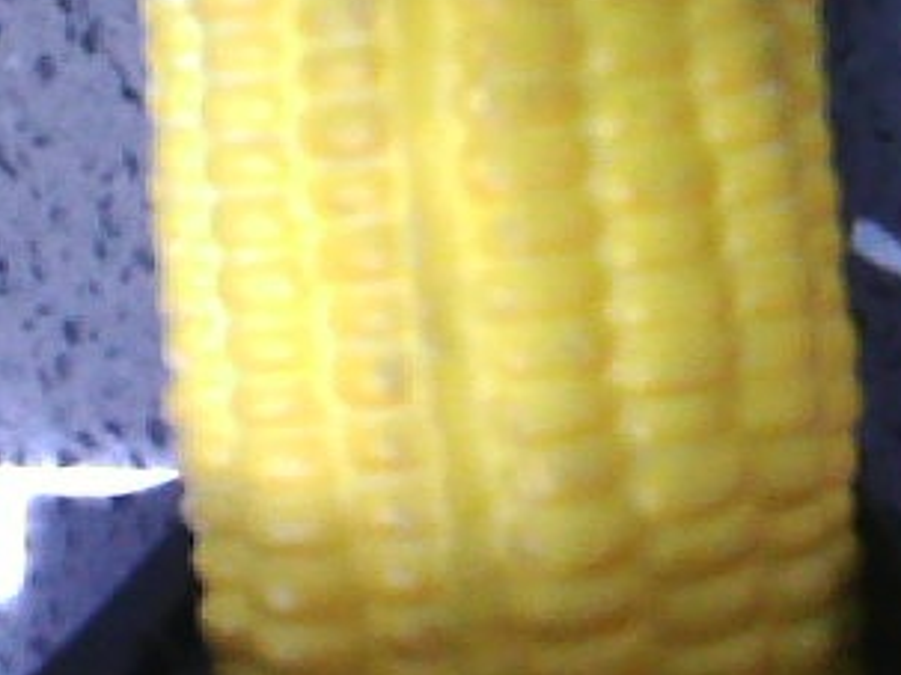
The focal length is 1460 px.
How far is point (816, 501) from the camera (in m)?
0.089
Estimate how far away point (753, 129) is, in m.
0.088
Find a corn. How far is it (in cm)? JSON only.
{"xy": [512, 402], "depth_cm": 8.2}
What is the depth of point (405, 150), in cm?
8.3
